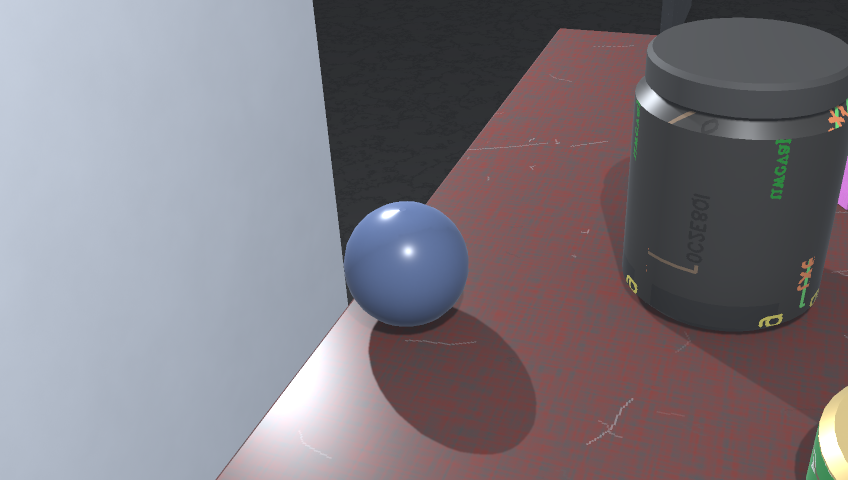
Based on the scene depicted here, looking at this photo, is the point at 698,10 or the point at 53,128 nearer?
the point at 53,128

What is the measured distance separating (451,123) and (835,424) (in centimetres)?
223.3

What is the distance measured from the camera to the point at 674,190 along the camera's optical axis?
0.364 meters

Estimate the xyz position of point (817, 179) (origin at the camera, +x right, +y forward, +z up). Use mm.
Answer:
(152, 350, 23)

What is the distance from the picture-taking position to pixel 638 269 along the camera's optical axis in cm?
40.0

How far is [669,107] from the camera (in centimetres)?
35.6

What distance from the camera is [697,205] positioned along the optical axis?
1.180 feet

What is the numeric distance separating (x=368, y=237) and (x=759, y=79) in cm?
16.4

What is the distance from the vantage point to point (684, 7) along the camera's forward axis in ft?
9.931

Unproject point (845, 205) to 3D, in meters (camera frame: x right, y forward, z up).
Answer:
(0.219, 0.470, 0.018)

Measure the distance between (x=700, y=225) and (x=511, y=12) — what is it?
3049mm

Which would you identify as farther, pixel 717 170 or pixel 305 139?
pixel 305 139

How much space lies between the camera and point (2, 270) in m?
0.527

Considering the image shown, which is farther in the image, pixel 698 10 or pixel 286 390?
pixel 698 10

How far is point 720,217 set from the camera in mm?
357

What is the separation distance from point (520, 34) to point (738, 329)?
110.45 inches

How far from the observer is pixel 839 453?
0.281 metres
